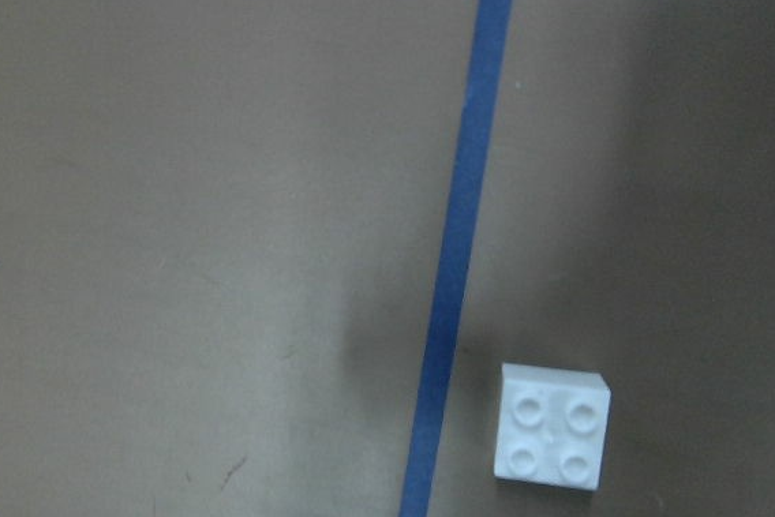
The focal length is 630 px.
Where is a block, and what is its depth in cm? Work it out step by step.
Position in the image: (551, 426)
Edges: (545, 485), (558, 370)
Size in the image = √((558 - 545)² + (485 - 370)²) = 116 px
True size ≈ 3.7 cm
Distance = focal length · true size / size in the image = 630 · 3.7 / 116 = 20.1 cm
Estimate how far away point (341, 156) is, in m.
0.21
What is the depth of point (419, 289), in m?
0.21
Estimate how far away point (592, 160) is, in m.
0.20
